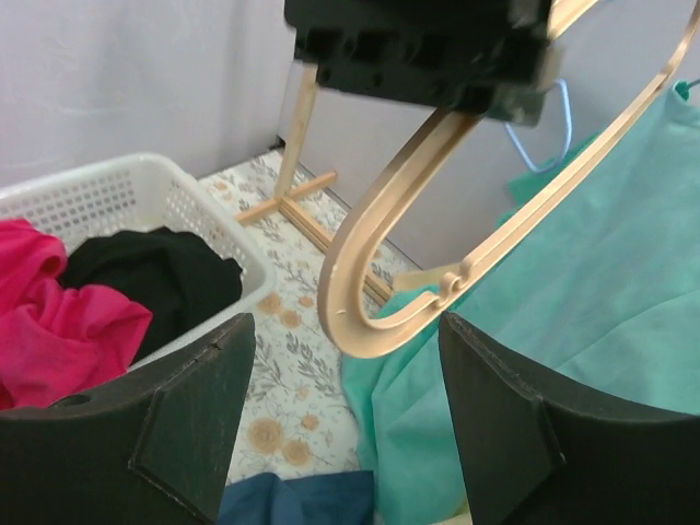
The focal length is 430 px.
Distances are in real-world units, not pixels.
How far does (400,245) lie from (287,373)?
331 mm

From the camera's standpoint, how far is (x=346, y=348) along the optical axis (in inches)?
6.24

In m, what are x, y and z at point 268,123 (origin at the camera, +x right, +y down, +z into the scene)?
(-0.154, -0.271, 0.804)

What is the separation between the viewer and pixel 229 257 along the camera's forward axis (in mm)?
516

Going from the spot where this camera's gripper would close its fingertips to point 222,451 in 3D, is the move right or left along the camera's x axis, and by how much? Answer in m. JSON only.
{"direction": "left", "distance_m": 0.032}

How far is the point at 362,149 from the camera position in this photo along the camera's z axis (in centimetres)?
73.1

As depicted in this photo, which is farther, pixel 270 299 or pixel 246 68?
pixel 246 68

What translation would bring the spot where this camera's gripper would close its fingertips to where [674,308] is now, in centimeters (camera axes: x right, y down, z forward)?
(13.9, -0.1, 3.1)

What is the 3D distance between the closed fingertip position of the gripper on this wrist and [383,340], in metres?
0.030

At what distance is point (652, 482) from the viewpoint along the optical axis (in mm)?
49

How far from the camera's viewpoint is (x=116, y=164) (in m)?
0.528

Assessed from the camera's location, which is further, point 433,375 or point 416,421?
point 433,375

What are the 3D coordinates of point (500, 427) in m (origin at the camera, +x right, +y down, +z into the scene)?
(0.031, 0.033, 0.089)

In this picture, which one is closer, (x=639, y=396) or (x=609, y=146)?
(x=639, y=396)

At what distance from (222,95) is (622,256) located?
614mm

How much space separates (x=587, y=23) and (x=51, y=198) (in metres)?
0.633

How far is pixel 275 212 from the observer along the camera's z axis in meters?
0.708

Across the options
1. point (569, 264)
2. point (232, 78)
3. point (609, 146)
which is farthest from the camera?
point (232, 78)

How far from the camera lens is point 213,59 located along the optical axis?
610mm

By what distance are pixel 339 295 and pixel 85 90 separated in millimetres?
523

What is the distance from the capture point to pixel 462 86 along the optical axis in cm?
9.9

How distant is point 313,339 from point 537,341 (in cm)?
36.8

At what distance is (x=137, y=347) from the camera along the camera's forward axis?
0.381 meters

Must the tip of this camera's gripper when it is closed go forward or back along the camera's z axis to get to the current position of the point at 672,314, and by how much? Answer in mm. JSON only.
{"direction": "forward", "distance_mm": 31}

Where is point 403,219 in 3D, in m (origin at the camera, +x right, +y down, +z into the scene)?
(0.091, -0.083, 0.743)

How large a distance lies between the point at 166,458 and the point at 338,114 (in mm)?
713

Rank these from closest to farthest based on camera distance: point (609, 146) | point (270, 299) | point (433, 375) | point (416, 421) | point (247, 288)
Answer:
point (609, 146) < point (416, 421) < point (433, 375) < point (247, 288) < point (270, 299)
